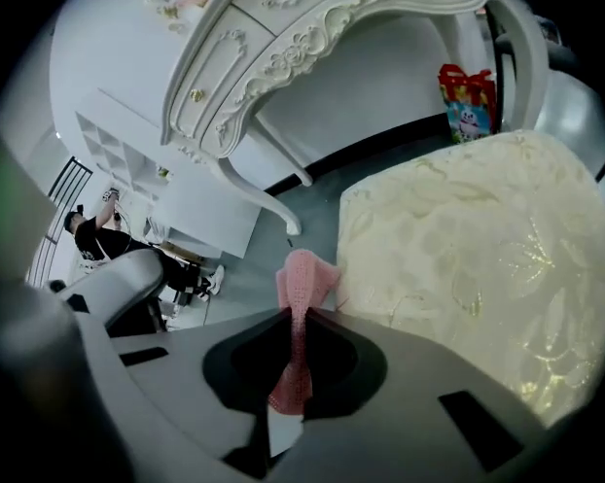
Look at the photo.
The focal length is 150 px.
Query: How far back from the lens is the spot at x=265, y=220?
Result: around 46.1 inches
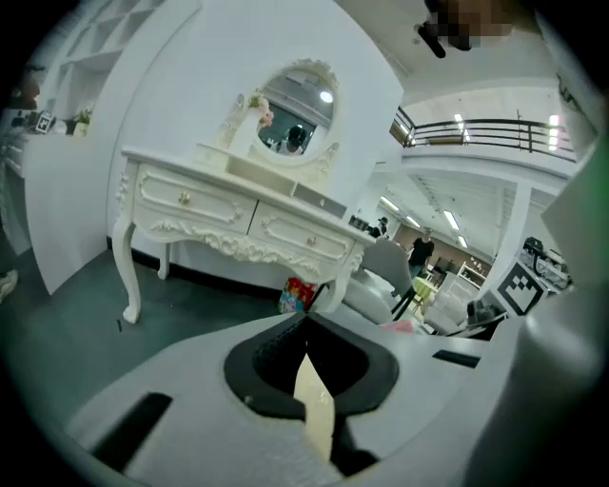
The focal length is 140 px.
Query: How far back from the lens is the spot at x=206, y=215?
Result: around 14.6 inches
